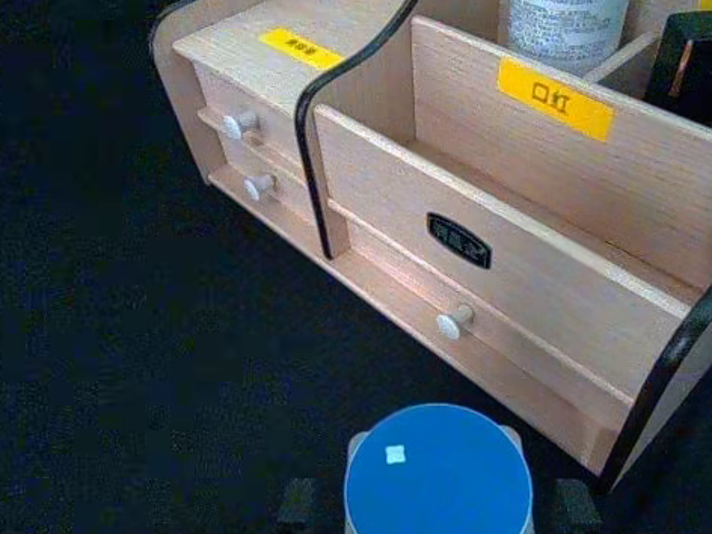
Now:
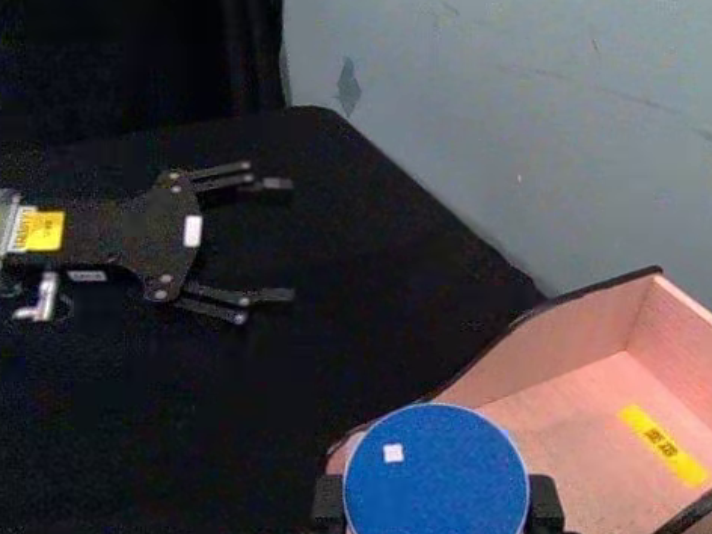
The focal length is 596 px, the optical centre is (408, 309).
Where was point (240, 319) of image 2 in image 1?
out of view
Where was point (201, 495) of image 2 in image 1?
[63, 186]
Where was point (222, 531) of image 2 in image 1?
[92, 202]
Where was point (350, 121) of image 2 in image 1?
out of view
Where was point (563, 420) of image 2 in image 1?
out of view
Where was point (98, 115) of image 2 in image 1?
out of view
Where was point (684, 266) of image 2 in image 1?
out of view
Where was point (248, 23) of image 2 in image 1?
out of view
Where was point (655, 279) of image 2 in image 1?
out of view
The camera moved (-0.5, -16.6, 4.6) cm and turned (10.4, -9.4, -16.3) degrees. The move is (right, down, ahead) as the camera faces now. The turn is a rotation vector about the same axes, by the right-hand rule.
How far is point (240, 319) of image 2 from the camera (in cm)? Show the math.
Match in image 1: out of view, so can't triangulate
Depth: about 31.3 cm
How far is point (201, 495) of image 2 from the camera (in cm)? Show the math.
Match in image 1: (63, 186)
Lens distortion: small
Corrected for the turn = (63, 186) rotated by (-10.4, 9.4, 16.3) degrees = (218, 230)
Disparity in y = 230 - 495 = -265 px
Pixels from centre = 230 - 309 = -79 px
Depth = (focal length * move down - pixels from centre * move ahead) / disparity = (596 * (-16.6) - (-79) * 4.6) / (-265) = (-9893.6 - (-363.4)) / (-265) = -9530.2 / (-265) = 36.0 cm
